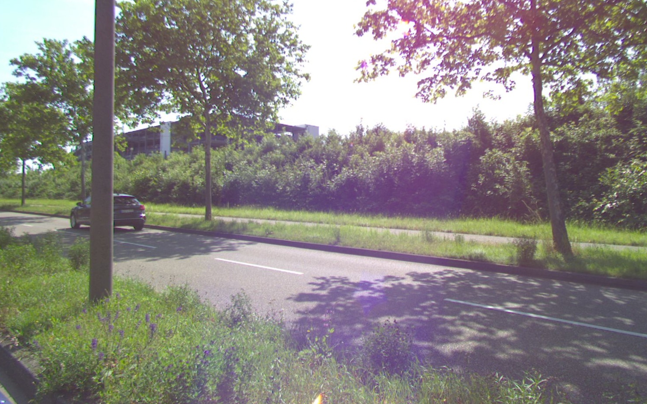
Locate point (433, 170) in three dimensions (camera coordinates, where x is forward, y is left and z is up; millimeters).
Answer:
(24237, -6170, 1706)

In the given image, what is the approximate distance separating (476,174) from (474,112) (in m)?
5.50

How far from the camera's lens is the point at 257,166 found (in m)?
41.3

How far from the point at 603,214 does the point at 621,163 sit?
413 cm

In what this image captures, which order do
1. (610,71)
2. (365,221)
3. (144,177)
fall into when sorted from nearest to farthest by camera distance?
1. (610,71)
2. (365,221)
3. (144,177)

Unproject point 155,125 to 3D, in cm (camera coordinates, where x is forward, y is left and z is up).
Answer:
(2209, 844, 374)

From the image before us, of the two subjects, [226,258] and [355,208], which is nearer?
[226,258]

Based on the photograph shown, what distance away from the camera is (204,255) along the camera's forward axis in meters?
11.4

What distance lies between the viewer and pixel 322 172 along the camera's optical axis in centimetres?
2977

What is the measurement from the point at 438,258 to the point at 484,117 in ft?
68.6

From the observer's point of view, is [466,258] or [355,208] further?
[355,208]

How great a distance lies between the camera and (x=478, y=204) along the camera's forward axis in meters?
22.2

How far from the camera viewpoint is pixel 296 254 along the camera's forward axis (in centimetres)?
1154

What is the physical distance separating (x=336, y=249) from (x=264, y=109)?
1129cm

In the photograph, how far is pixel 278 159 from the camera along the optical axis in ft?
124

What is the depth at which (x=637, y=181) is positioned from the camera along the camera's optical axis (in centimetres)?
1690

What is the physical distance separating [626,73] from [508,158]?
38.4 feet

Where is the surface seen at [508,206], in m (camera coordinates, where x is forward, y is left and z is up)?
(21.18, -9.09, -0.19)

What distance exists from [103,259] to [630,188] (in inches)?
753

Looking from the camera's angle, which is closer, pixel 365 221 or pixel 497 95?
pixel 497 95

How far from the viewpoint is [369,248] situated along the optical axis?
37.6ft

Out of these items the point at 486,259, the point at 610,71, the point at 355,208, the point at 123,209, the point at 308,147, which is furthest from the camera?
the point at 308,147

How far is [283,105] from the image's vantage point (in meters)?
21.3
